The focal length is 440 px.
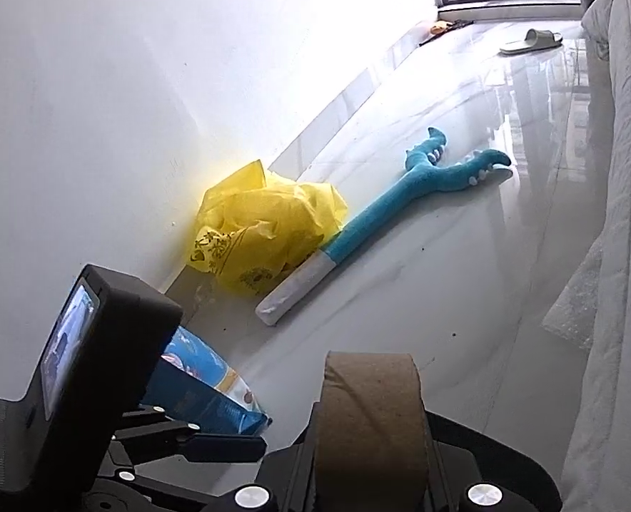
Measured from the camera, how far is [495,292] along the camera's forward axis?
700 millimetres

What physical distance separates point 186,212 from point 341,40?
81.2cm

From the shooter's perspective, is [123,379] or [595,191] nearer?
[123,379]

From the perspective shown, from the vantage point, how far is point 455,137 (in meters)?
1.081

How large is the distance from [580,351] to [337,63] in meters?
1.147

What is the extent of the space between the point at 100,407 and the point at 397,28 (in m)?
1.829

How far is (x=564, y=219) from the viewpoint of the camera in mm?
744

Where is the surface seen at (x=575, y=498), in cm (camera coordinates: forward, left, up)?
(16.5, -12.7, -11.9)

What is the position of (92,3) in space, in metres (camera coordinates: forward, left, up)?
(0.702, 0.466, 0.519)

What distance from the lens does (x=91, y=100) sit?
2.469ft

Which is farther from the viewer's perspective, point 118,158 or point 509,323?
point 118,158

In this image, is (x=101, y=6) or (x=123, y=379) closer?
(x=123, y=379)

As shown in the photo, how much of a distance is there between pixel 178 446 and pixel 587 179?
2.973 feet

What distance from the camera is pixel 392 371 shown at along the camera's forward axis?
9.7cm

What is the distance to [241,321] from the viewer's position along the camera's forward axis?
91.3 centimetres

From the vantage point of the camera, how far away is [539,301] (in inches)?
25.46

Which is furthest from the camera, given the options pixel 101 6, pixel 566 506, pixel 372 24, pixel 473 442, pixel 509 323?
pixel 372 24

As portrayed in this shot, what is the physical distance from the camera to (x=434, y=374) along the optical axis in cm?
64.4

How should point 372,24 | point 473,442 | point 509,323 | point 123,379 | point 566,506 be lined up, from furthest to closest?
point 372,24 → point 509,323 → point 473,442 → point 566,506 → point 123,379

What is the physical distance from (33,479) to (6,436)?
0.107 feet

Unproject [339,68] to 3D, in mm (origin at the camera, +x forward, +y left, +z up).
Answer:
(1348, -64, 616)

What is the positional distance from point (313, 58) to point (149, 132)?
1.996ft

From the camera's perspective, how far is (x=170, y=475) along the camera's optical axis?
698 millimetres
